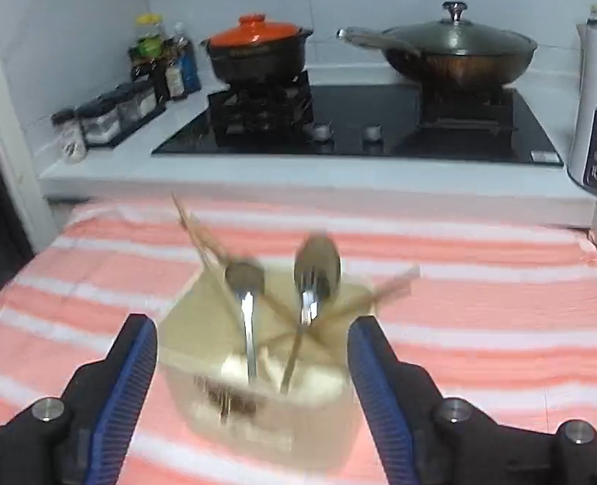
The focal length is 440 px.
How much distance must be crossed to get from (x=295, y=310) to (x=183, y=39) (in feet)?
3.193

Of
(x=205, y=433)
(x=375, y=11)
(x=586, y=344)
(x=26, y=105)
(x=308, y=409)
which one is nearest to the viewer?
(x=308, y=409)

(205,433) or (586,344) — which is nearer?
(205,433)

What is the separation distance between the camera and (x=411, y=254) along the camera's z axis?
0.573m

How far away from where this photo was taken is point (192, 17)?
1.112 metres

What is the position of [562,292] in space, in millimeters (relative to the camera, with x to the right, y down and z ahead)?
(325, 66, 473)

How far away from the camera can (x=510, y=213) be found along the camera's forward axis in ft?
1.924

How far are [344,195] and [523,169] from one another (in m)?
0.292

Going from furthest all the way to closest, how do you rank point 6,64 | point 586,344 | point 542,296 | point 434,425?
point 6,64 → point 542,296 → point 586,344 → point 434,425

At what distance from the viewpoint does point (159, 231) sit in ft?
2.221

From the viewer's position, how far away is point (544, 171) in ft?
2.016

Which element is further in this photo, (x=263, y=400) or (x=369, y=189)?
(x=369, y=189)

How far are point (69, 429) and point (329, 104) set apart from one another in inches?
37.01

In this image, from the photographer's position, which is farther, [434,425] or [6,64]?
[6,64]

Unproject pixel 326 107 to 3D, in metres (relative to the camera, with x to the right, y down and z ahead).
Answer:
(0.065, -0.292, 0.932)

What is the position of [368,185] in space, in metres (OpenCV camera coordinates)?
(0.103, -0.081, 0.636)

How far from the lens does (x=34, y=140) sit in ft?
2.595

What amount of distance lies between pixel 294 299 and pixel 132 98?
782 millimetres

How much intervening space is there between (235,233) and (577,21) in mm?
981

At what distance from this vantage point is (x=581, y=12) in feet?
2.726

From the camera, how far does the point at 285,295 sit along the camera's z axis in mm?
402

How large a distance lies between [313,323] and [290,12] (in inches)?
37.44

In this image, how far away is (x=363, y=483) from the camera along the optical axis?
1.090 ft
